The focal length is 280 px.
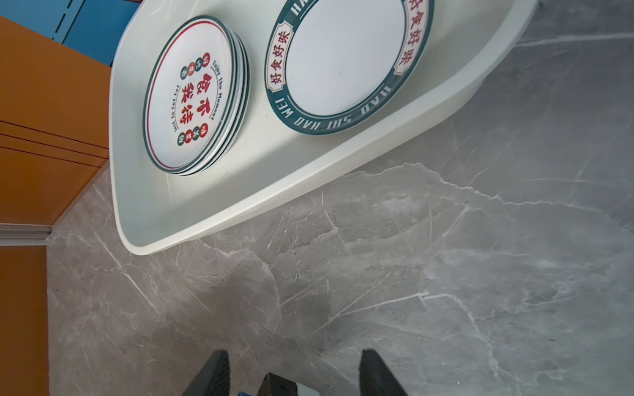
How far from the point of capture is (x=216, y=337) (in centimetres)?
35.9

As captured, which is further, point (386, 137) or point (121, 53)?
point (121, 53)

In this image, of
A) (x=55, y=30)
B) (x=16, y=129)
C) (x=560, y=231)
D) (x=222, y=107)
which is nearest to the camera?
(x=560, y=231)

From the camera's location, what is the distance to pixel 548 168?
0.710ft

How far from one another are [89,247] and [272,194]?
0.598m

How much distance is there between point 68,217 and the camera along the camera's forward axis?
2.161 ft

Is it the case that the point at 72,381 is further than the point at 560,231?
Yes

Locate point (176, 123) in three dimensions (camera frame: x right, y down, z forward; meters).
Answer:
(-0.207, -0.102, 0.402)

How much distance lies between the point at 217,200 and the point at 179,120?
126mm

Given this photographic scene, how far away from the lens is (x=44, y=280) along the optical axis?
0.704 meters

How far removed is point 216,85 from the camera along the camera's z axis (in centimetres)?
36.3

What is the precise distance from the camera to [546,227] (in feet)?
0.698

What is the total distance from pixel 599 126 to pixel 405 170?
4.90 inches

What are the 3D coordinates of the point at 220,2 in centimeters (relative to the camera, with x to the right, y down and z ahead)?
(-13.7, -25.6, 39.1)

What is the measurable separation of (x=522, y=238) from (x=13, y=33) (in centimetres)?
62.9

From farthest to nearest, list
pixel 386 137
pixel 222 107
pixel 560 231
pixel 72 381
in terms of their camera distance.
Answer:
pixel 72 381, pixel 222 107, pixel 560 231, pixel 386 137

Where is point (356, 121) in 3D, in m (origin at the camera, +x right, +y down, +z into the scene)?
(0.033, -0.065, 0.261)

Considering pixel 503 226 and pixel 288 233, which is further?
pixel 288 233

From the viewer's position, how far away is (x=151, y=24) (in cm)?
39.4

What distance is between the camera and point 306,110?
304 mm

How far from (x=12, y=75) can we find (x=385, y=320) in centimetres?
61.5

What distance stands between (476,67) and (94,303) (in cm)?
71.1

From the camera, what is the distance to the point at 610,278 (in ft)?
0.641
